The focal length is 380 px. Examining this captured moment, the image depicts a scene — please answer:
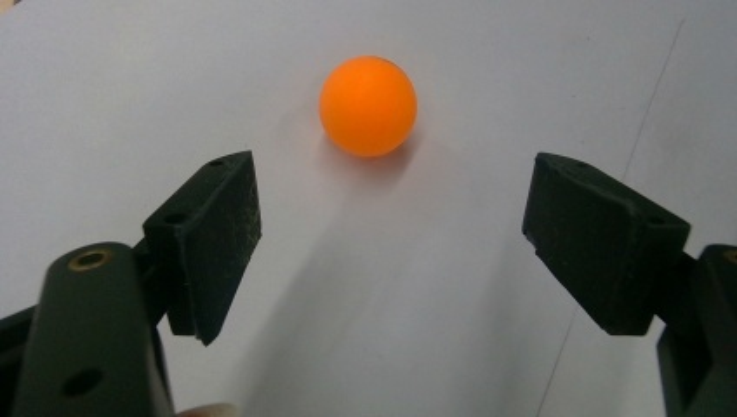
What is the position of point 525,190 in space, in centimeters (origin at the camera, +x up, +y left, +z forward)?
(0.8, -7.1, 17.0)

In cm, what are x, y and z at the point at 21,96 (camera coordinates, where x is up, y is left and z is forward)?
(5.0, 15.5, 16.8)

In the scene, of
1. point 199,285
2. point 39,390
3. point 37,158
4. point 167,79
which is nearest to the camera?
point 39,390

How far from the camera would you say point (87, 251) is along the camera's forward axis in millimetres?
72

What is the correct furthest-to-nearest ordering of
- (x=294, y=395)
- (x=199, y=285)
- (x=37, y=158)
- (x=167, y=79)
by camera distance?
(x=167, y=79), (x=37, y=158), (x=294, y=395), (x=199, y=285)

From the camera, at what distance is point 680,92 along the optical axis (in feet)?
0.667

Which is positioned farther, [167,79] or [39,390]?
[167,79]

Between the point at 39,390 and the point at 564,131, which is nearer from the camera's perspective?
the point at 39,390

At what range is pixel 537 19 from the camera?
218 mm

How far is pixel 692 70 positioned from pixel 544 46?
0.085 metres

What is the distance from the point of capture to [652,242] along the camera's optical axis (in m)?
0.073

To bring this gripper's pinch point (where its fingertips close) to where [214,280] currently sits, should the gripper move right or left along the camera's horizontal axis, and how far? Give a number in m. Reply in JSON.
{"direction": "left", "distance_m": 0.038}

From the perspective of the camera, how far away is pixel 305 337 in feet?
0.447

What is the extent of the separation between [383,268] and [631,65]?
18.5 centimetres

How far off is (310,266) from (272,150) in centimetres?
5.6

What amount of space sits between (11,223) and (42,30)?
4.08 inches

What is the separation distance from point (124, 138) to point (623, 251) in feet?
0.605

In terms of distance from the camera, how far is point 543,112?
7.47 inches

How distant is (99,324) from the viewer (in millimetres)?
56

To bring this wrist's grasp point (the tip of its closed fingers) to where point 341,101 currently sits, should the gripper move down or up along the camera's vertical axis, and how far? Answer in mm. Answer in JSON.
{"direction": "up", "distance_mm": 35}

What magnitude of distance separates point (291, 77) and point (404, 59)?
5.9 cm

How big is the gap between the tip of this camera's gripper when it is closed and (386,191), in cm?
5.6

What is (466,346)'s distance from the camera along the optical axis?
0.140 m

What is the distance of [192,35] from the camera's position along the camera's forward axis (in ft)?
0.625

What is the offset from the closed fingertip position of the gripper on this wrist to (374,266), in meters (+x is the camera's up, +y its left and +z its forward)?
(-0.028, 0.002, 0.042)

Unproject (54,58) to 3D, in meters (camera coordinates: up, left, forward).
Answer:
(0.071, 0.149, 0.177)

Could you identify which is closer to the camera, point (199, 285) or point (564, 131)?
point (199, 285)
